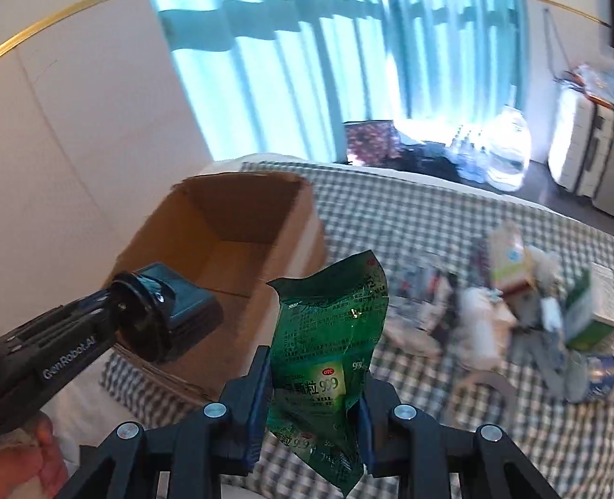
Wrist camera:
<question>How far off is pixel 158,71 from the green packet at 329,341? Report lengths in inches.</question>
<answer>27.1 inches</answer>
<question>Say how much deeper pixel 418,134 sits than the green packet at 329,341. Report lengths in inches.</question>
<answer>64.2 inches</answer>
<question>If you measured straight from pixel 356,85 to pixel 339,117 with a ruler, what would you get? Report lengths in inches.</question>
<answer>13.7 inches</answer>
